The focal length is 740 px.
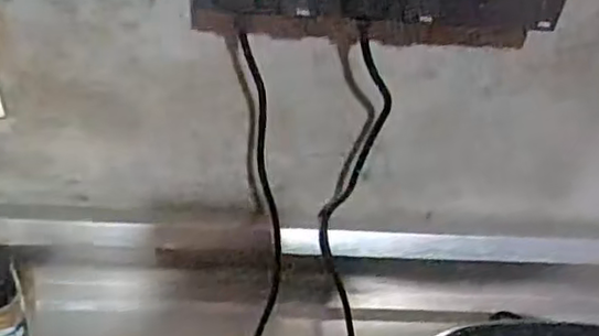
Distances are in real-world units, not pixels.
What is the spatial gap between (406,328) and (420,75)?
0.822ft

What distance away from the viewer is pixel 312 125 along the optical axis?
649 millimetres

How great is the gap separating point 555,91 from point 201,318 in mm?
419

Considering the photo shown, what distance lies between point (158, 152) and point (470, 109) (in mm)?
284

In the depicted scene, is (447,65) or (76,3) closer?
(76,3)

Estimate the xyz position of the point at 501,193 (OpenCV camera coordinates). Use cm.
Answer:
(19.6, 2.4, 72.3)

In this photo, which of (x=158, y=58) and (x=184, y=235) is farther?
(x=184, y=235)

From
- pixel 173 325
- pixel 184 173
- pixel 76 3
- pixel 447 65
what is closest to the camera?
pixel 76 3

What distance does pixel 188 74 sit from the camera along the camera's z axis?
60.4cm

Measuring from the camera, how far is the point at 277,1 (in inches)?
19.72

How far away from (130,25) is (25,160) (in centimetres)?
19.3

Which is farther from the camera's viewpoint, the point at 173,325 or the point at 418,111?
the point at 173,325

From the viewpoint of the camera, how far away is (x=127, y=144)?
2.200ft

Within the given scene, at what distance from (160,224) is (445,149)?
0.294 metres

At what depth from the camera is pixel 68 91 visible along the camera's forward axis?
0.613 metres

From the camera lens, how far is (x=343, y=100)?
2.042ft

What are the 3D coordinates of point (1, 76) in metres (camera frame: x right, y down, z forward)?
(-0.242, -0.075, 0.594)

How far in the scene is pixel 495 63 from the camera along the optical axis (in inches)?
23.95

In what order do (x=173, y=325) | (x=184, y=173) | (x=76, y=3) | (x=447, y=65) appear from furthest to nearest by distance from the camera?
(x=173, y=325) → (x=184, y=173) → (x=447, y=65) → (x=76, y=3)

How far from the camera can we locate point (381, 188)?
27.89 inches

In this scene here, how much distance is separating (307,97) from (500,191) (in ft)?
0.741

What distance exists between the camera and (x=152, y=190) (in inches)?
28.29

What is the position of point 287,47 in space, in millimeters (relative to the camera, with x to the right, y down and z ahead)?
(-10, -98, 593)
